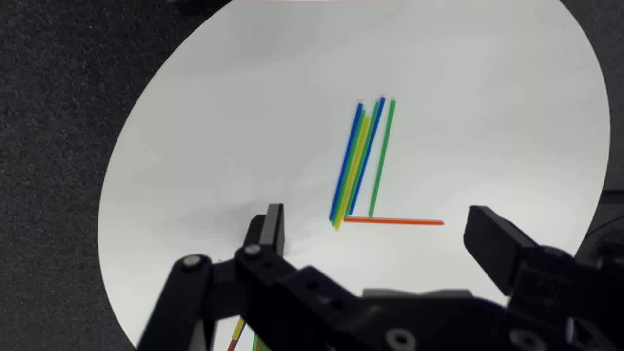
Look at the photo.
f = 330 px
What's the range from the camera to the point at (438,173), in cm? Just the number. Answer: 71.4
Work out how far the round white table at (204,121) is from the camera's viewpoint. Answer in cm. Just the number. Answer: 57.1
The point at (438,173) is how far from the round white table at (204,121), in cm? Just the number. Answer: 48.4
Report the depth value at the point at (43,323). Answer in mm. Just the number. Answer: 1531
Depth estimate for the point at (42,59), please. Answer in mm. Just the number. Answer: 1134
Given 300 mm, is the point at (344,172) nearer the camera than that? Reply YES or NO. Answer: NO
